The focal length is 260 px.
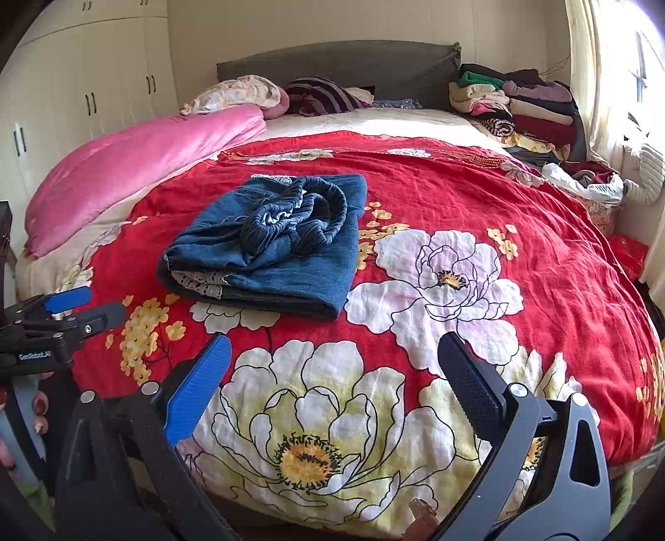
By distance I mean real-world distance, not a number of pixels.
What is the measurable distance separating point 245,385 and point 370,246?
6.63 inches

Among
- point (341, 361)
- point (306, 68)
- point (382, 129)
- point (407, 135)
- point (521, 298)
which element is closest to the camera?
point (341, 361)

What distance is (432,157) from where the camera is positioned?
1.637 feet

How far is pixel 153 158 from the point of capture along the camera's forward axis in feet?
2.010

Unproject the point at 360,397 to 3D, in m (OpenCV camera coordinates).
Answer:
(0.018, 0.084, 0.150)

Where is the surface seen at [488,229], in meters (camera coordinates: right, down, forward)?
(0.181, -0.043, 0.256)

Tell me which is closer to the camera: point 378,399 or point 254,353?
point 378,399

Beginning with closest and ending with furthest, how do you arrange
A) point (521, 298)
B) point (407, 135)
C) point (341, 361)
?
point (341, 361), point (521, 298), point (407, 135)

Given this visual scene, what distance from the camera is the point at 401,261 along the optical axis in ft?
0.760

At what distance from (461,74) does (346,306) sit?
2.026 meters

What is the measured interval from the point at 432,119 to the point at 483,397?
137.6 cm

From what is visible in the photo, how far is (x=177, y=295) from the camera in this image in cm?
22.5

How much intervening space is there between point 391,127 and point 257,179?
0.751m

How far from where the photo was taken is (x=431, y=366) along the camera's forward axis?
0.156 meters

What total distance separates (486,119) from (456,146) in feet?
3.398

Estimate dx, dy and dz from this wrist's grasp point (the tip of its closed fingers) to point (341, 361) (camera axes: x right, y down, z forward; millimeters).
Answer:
(5, 29, 40)

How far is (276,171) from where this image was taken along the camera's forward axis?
0.449 metres

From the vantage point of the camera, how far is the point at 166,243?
0.987 feet

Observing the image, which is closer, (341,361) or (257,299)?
(341,361)

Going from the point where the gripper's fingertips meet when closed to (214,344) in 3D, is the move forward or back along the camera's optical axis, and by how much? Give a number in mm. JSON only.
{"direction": "back", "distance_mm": 31}

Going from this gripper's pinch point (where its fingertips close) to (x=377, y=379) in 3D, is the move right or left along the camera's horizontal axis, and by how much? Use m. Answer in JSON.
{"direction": "right", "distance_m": 0.029}

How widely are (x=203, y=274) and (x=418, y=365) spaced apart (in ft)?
0.634

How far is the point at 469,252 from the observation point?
0.762ft

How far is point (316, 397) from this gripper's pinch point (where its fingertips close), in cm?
5.5

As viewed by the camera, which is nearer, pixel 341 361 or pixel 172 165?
pixel 341 361

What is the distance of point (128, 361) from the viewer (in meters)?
0.174

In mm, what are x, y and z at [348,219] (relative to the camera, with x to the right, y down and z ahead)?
(16, -48, 261)
